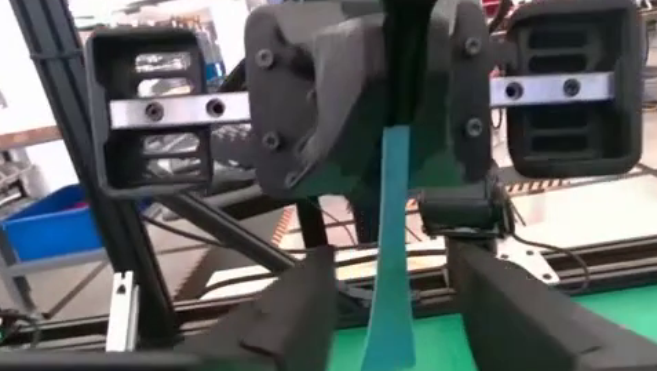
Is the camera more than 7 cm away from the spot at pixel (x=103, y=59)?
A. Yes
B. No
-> A
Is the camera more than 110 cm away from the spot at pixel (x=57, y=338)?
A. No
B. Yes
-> A
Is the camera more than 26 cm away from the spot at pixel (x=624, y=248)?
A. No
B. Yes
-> B
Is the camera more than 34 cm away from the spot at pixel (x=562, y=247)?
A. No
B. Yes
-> B
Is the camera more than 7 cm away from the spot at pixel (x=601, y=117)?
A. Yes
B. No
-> A
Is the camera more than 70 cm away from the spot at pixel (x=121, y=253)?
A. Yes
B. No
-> B
